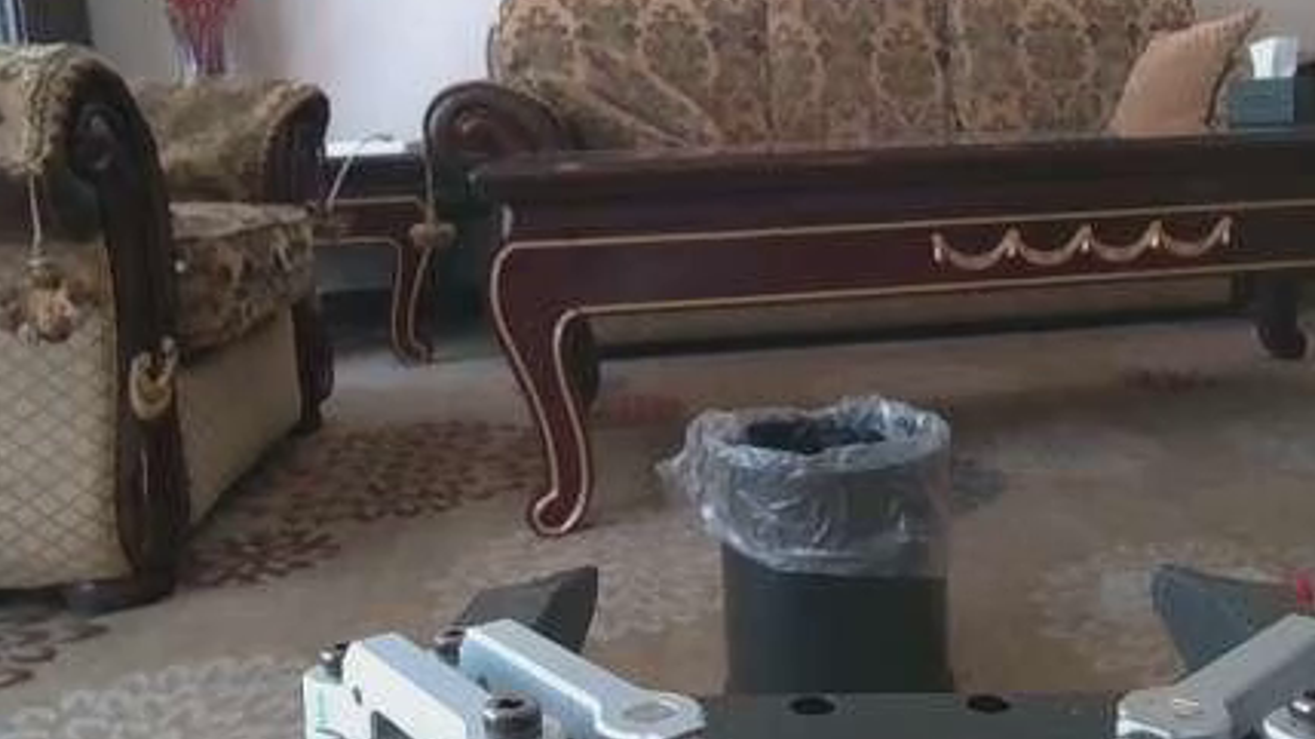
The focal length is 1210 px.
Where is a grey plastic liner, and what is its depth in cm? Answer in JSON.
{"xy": [838, 489], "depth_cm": 105.3}
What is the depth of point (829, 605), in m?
1.058
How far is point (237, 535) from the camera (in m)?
1.735
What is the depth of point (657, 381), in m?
2.669
